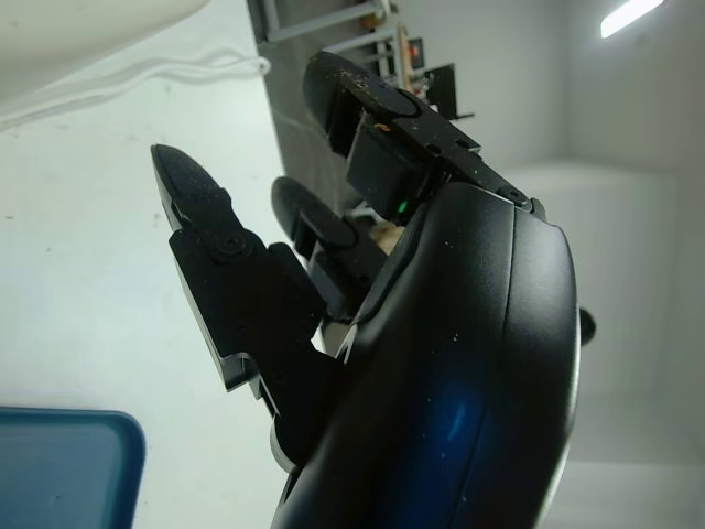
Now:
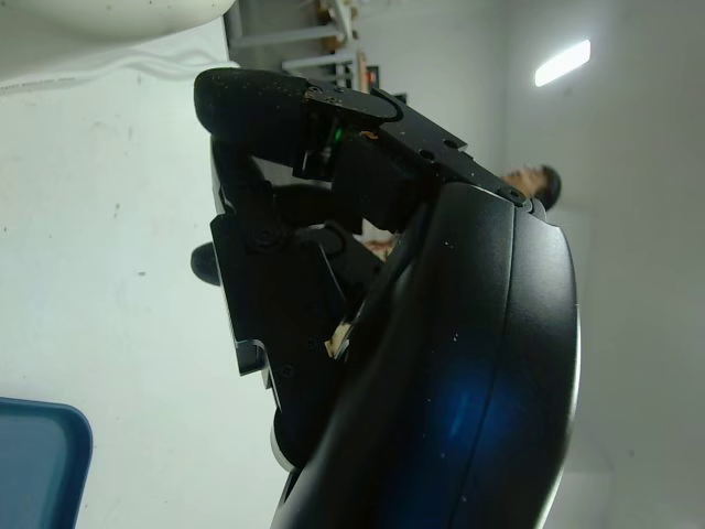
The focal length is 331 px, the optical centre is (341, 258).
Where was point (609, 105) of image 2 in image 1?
[690, 52]
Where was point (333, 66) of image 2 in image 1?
[373, 45]
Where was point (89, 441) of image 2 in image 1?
[142, 443]
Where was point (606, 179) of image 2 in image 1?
[692, 136]
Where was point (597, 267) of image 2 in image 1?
[686, 238]
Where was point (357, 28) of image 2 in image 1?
[395, 2]
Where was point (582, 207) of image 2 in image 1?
[665, 171]
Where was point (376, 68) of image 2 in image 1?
[419, 41]
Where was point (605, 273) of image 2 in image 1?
[695, 245]
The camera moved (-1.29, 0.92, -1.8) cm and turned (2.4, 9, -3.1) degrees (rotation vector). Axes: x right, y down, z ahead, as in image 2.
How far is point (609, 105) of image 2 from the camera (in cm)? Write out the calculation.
Same point in image 1: (690, 52)
Lens distortion: too large to triangulate
Depth by eye ≈ 231.3 cm
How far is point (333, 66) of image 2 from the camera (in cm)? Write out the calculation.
Same point in image 1: (373, 45)
Lens distortion: small
Without the rotation = (373, 45) rotated by (-2.4, -9, 3.1) degrees = (332, 66)
Disparity in x = 332 - 333 = -1 px, too small to triangulate
Depth by eye ≈ 267.0 cm
